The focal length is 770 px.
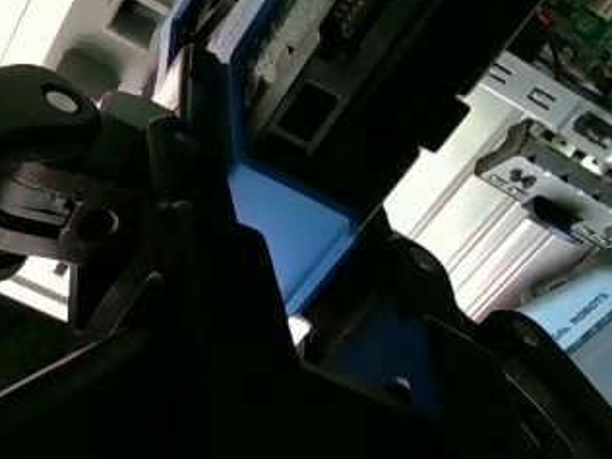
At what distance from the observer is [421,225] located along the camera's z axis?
0.546 m

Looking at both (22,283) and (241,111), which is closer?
(241,111)

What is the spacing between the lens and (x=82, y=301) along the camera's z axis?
0.107m

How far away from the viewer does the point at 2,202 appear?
10.2cm

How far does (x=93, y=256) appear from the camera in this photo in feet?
0.363

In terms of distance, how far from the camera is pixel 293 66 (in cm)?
12.8

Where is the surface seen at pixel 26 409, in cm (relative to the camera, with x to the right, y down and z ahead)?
(-2.6, 1.7, 7.0)

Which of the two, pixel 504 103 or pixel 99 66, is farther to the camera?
pixel 504 103

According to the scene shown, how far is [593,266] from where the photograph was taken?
0.552 meters

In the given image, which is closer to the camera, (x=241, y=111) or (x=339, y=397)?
(x=339, y=397)

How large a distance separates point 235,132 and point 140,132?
1.8 centimetres

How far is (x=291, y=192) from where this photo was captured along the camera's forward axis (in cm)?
12.6

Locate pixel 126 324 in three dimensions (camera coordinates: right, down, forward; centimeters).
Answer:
(-2.3, 1.2, 9.8)

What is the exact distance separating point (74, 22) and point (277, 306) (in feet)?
1.288

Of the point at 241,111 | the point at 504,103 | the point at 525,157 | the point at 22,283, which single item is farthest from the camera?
the point at 22,283

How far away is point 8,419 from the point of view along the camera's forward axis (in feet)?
0.224

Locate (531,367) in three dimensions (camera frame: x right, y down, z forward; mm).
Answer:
(34, 21, 125)

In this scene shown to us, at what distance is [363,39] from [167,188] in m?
0.041

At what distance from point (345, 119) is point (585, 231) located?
305 millimetres

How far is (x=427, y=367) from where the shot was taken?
0.102 metres

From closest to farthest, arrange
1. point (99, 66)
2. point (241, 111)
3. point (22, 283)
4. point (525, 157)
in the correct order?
point (241, 111) → point (525, 157) → point (99, 66) → point (22, 283)

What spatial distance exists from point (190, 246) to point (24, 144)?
0.027 meters

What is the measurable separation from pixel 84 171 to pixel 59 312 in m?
0.484
